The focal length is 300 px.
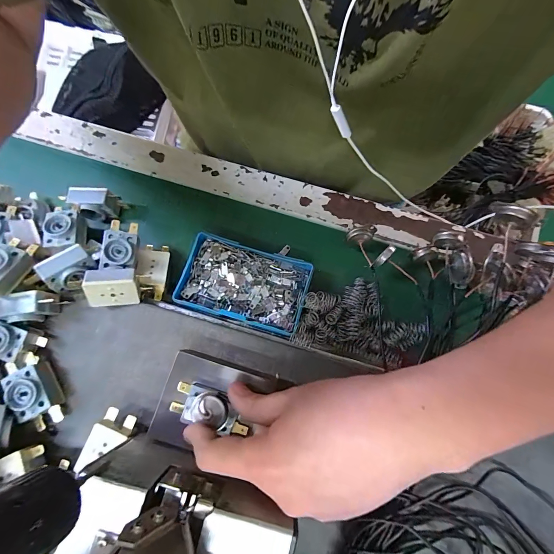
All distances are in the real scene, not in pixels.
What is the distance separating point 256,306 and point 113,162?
220 millimetres

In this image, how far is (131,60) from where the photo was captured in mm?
529

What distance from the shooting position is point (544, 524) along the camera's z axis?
0.223 meters

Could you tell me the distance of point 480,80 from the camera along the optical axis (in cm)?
20.8

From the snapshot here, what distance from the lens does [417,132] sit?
0.272 meters

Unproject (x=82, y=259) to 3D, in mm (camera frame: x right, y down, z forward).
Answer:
(-164, -14, 264)

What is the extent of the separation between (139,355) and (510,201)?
758 mm

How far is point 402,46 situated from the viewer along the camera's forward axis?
7.91 inches

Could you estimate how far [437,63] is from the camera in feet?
0.693

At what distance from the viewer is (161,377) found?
0.259 meters

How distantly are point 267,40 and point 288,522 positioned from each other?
337 millimetres

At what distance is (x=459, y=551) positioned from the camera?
224 mm

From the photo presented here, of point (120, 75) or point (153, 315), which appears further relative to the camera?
point (120, 75)

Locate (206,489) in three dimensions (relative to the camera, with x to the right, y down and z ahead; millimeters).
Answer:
(-42, 129, 180)

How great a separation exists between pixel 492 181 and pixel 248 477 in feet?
2.561

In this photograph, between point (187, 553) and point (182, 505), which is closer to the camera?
point (187, 553)

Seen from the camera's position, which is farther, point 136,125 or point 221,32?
point 136,125

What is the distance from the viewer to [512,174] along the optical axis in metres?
0.650

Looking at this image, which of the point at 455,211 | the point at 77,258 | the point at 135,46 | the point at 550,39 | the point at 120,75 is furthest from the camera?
the point at 455,211

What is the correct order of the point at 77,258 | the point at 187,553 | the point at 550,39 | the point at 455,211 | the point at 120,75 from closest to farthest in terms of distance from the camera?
1. the point at 187,553
2. the point at 550,39
3. the point at 77,258
4. the point at 120,75
5. the point at 455,211

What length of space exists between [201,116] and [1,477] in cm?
36.7

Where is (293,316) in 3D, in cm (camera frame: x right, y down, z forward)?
(1.7, 3.7, 28.0)

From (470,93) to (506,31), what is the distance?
4.2 cm
